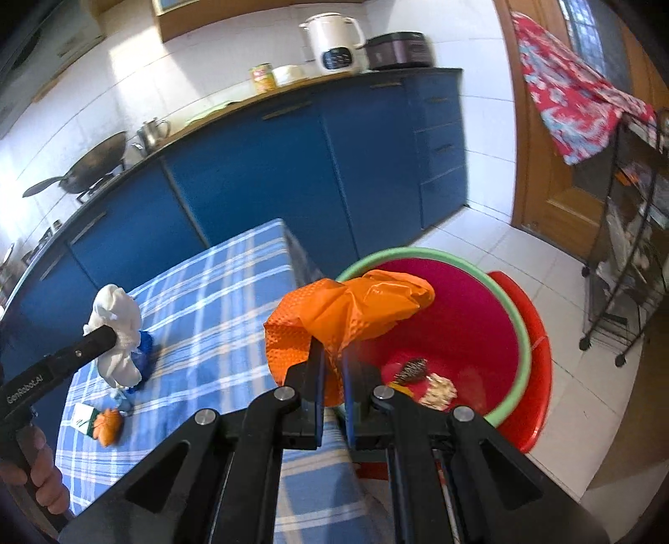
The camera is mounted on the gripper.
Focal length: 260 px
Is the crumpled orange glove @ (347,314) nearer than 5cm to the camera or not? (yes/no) No.
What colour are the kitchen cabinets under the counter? The cabinets are dark blue.
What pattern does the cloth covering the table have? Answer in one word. Plaid
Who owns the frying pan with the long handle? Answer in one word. Unknown
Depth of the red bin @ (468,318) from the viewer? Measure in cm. 33cm.
